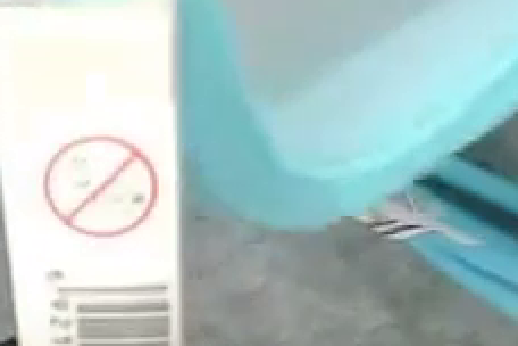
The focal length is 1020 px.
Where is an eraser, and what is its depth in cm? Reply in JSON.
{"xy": [87, 126], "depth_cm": 10.0}
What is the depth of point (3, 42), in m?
0.096
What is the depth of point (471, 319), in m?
0.230
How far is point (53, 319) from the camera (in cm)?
11.2
